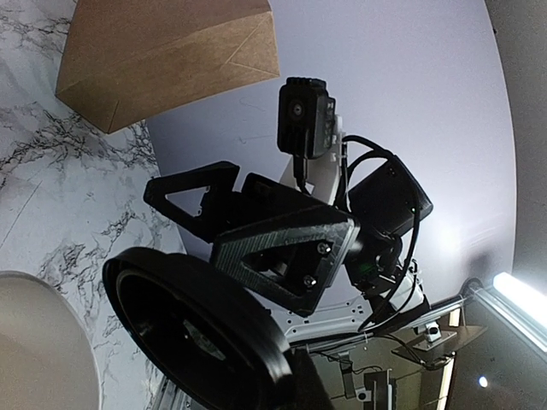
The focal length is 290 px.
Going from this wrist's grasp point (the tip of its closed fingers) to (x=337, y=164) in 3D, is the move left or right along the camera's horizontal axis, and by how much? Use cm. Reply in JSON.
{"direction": "right", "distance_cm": 4.1}

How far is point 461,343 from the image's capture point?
0.608 metres

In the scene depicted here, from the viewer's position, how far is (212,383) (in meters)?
0.116

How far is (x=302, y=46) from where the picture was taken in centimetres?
56.5

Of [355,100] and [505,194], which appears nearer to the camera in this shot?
[355,100]

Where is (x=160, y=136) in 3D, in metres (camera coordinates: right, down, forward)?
(-0.264, -0.166, 0.593)

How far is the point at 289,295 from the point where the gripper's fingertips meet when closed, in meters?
0.064

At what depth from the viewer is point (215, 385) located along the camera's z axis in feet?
0.376

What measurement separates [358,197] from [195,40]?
0.730 ft

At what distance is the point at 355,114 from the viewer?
607 mm

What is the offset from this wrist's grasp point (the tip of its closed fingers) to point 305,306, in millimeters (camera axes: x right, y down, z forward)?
(15, 2, 68)

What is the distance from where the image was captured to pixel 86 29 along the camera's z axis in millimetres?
261

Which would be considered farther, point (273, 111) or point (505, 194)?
point (505, 194)

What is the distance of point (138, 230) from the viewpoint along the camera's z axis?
1.333ft

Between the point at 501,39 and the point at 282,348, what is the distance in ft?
7.442

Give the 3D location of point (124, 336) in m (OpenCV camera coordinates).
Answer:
(-0.185, 0.150, 0.291)

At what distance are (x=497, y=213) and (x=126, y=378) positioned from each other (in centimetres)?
93.6

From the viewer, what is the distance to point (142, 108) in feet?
1.093

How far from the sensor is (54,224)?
225mm

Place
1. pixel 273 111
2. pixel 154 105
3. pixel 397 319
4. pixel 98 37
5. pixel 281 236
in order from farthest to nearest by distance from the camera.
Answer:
pixel 273 111 > pixel 397 319 > pixel 154 105 > pixel 98 37 > pixel 281 236

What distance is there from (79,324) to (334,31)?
0.679m

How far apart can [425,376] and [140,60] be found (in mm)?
4223

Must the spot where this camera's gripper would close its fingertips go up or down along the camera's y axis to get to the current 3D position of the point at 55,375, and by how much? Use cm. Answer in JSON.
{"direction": "down", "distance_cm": 3.3}

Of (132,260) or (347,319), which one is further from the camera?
(347,319)

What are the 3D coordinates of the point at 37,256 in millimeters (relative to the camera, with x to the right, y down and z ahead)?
(-215, 41, 193)

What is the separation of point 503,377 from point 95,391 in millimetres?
3377

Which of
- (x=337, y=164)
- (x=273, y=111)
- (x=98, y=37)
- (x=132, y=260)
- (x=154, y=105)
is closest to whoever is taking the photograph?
(x=132, y=260)
